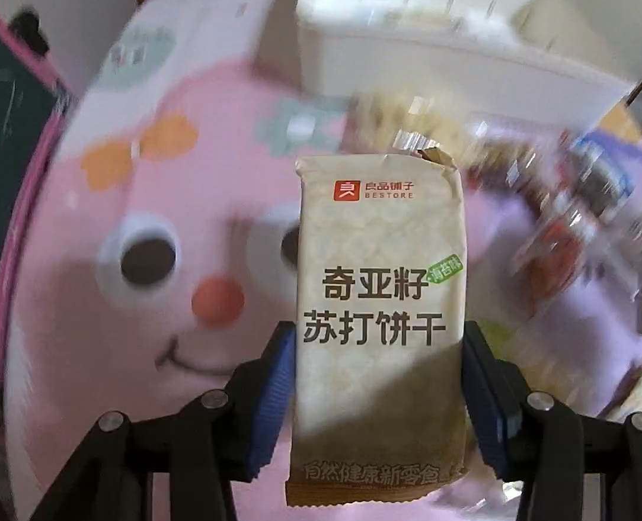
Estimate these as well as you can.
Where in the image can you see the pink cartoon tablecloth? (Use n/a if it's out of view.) (149, 170)
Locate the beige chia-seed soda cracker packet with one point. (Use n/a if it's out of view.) (383, 306)
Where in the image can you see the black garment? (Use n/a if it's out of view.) n/a
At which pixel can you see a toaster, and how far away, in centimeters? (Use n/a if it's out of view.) n/a
